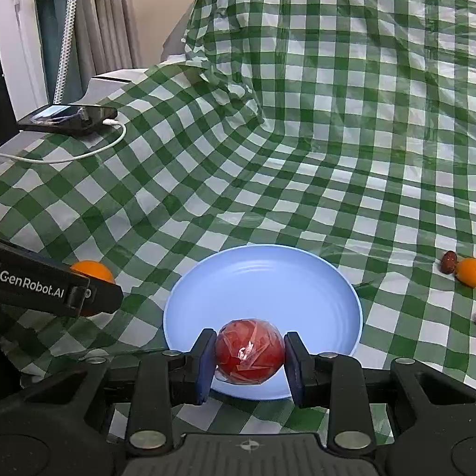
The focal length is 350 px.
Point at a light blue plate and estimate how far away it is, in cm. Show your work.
Pixel: (286, 287)
Endpoints: (169, 297), (358, 300)
Apparent size = √((358 − 169)² + (300 − 297)²) = 189 px
Physical size ≈ 20.0 cm
Depth = focal length × physical size ÷ apparent size = 350 × 20.0 ÷ 189 = 37.0 cm
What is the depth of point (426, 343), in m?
0.324
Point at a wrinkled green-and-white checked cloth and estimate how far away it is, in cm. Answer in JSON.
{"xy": [376, 113], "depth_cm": 59.0}
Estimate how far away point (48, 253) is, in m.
0.330
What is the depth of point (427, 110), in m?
0.554
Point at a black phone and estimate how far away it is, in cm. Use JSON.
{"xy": [67, 119], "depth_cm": 41.2}
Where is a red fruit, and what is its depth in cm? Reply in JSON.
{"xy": [250, 348], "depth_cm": 13.1}
